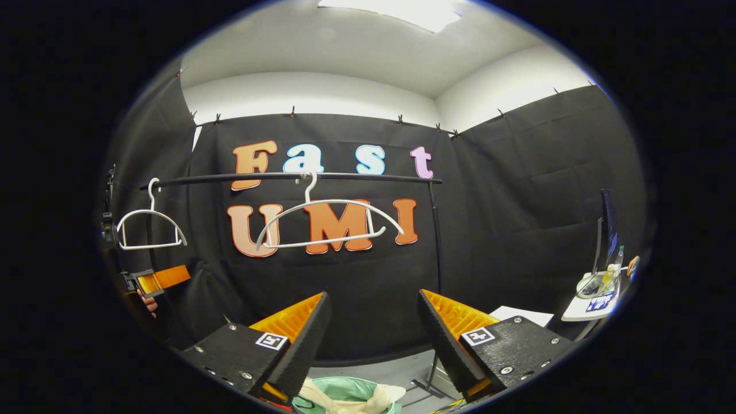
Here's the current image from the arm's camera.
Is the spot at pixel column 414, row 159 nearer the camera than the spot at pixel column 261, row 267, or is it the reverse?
the spot at pixel column 261, row 267
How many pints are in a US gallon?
There are 8 pints in a US gallon.
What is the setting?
A small indoor room with black curtains
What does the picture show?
A fisheye view past two black and orange gripper jaws shows white hangers on a rail in front of a black curtain with colourful letters reading "Fast UMI".
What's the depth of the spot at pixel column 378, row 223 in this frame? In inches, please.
approximately 42.0 inches
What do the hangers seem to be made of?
White plastic, or coated metal
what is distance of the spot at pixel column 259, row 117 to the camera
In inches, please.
approximately 38.0 inches
